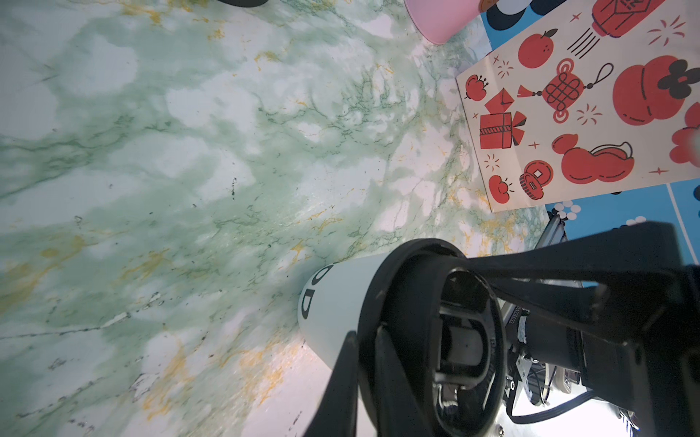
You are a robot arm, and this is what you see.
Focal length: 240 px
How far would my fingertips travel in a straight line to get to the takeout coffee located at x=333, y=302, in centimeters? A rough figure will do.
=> About 5 cm
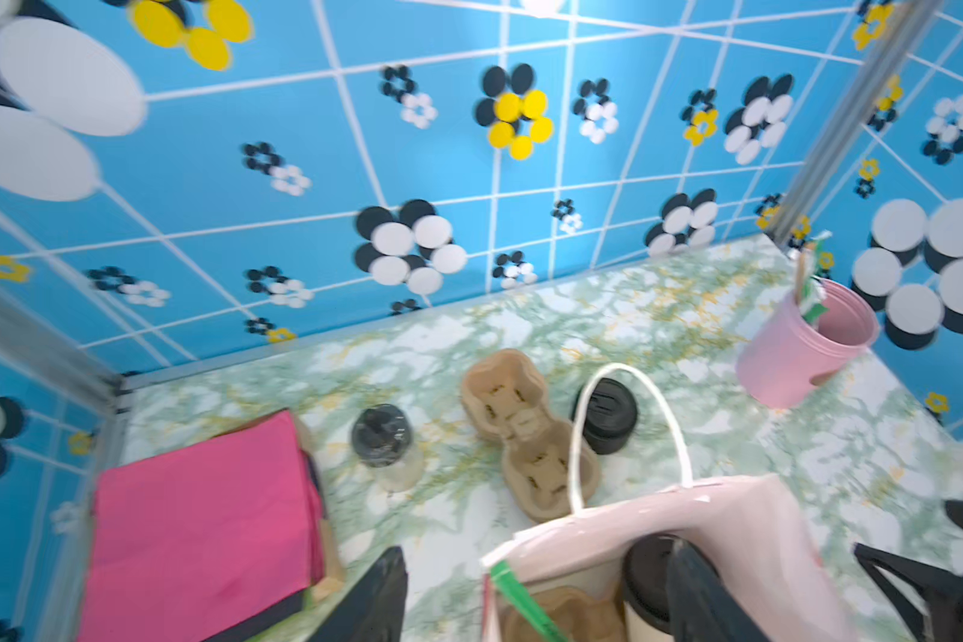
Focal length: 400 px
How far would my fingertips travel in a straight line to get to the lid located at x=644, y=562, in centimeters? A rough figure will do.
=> About 32 cm
